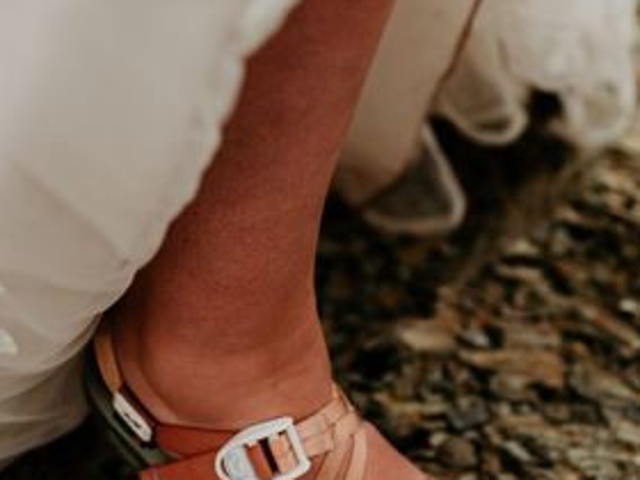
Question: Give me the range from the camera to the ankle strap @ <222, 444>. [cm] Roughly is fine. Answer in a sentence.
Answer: Its depth is about 81 cm.

